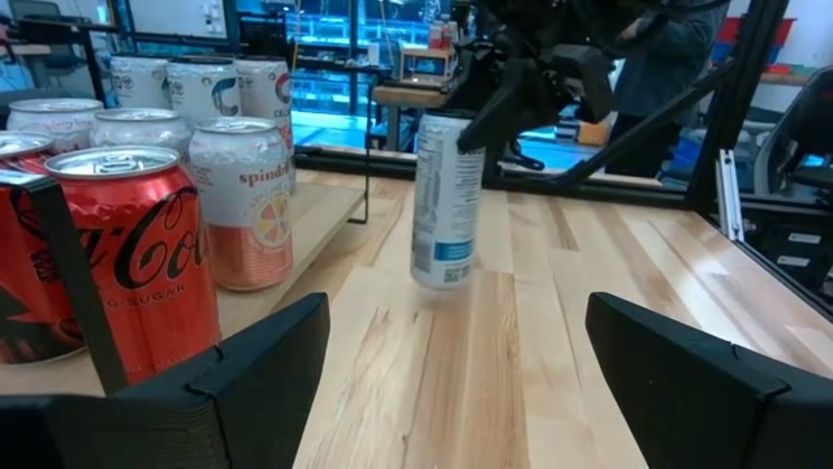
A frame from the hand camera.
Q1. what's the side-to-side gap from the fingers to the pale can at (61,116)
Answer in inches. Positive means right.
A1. -10.1

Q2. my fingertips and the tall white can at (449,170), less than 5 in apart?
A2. no

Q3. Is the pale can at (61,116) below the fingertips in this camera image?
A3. no

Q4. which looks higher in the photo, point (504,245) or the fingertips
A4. point (504,245)

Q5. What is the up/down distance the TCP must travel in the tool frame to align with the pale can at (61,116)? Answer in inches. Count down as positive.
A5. -1.4

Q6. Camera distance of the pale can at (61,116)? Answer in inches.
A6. 11.3

